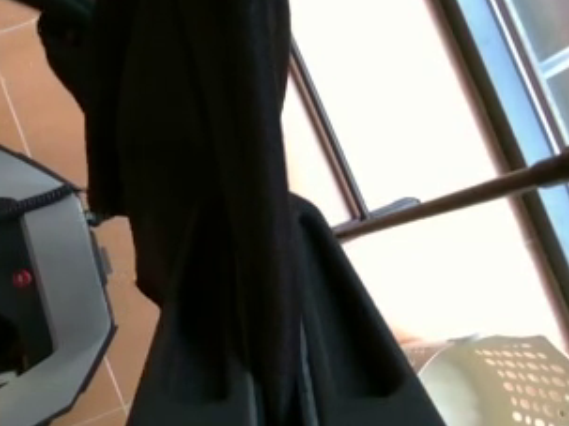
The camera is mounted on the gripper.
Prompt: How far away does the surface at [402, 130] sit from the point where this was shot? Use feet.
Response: 4.4 ft.

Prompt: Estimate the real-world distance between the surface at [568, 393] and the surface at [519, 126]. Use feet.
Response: 1.8 ft.

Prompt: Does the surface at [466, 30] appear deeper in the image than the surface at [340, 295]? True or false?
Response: True.

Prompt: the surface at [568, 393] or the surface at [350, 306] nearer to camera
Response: The surface at [350, 306].

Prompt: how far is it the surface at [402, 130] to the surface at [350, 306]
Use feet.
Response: 4.2 ft.

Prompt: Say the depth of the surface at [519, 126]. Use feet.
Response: 4.6 ft.

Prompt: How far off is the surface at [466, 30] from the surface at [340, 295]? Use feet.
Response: 4.6 ft.

